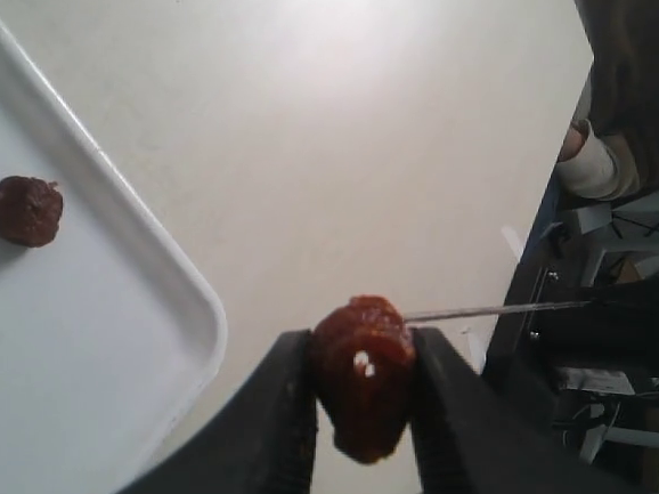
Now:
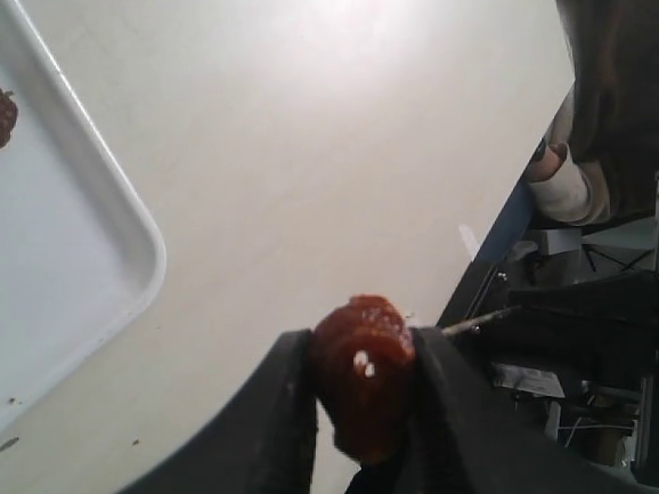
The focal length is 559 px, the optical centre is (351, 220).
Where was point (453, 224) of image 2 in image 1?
[496, 228]
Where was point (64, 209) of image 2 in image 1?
[120, 289]
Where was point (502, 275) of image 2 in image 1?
[553, 274]
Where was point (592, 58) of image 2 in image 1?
[604, 29]
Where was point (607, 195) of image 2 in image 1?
[634, 166]
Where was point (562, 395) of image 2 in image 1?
[632, 392]
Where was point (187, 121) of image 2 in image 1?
[228, 174]
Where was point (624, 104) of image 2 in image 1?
[642, 71]
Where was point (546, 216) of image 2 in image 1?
[574, 194]
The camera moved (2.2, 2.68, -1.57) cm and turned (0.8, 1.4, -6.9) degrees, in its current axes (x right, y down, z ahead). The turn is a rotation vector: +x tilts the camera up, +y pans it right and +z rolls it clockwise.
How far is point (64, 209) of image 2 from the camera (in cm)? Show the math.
Same point in image 1: (120, 289)
Lens distortion: small
Without the rotation = (120, 289) rotated by (-0.8, -1.4, 6.9) degrees = (96, 268)
Shift in y = 268 − 209 = 59 px
Pixels from centre = 268 − 220 = 48 px
Depth = (focal length × move down − pixels from centre × move ahead) / shift = (559 × 2.68 − 48 × (-1.57)) / 59 = (1498.12 − (-75.36)) / 59 = 1573.48 / 59 = 26.7 cm
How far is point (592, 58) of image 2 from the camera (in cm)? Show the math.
Same point in image 1: (604, 29)
Lens distortion: small
Without the rotation = (604, 29) rotated by (-0.8, -1.4, 6.9) degrees = (607, 70)
Shift in x = 607 − 592 = 15 px
Pixels from centre = 607 − 351 = 256 px
Depth = (focal length × move right − pixels from centre × move ahead) / shift = (559 × 2.2 − 256 × (-1.57)) / 15 = (1229.8 − (-401.92)) / 15 = 1631.72 / 15 = 108.8 cm
